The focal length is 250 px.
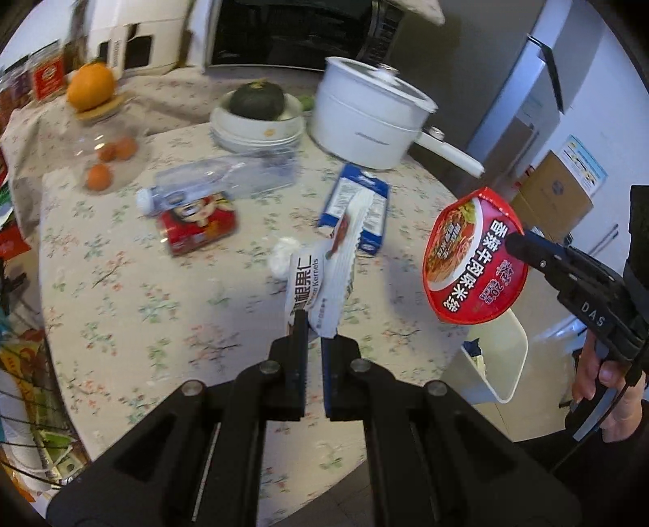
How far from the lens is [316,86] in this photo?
20.93 inches

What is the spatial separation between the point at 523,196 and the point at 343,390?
4.506ft

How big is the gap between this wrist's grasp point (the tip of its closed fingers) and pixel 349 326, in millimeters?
153

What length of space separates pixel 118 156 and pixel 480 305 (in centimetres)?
53.0

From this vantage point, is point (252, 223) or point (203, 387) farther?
point (252, 223)

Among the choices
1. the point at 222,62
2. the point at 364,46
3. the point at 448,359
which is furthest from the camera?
the point at 364,46

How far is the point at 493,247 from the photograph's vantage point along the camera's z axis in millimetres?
161

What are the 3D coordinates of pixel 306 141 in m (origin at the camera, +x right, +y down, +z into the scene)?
(-0.015, -0.232, 0.471)

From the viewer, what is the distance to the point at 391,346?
0.878ft

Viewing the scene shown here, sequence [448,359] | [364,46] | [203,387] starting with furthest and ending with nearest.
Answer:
[364,46], [448,359], [203,387]

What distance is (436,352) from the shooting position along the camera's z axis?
0.28 m

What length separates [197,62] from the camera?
0.38 metres

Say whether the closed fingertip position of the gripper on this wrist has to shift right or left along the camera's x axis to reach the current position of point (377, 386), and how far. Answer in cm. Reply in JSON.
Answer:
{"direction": "right", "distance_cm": 1.9}

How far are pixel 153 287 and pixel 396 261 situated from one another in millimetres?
317

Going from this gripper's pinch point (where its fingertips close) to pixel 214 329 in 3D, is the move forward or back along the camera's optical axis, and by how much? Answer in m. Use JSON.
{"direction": "forward", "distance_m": 0.095}

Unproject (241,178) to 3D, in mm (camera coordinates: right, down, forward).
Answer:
(-97, -104, 315)

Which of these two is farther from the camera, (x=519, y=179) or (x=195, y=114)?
(x=519, y=179)

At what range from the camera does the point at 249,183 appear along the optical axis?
0.33 meters

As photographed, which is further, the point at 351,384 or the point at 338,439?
the point at 338,439

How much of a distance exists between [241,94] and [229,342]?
37.2 centimetres

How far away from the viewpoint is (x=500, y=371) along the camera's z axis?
41.8 centimetres

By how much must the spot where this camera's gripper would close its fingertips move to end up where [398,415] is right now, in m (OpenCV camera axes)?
(0.022, 0.007, -0.078)

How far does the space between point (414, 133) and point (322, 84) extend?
201mm

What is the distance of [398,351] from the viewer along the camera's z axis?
26.6 cm

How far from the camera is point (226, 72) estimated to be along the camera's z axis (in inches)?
15.57

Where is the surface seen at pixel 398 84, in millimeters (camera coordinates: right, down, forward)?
(166, -338, 387)

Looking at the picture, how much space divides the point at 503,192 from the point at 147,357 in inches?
60.75
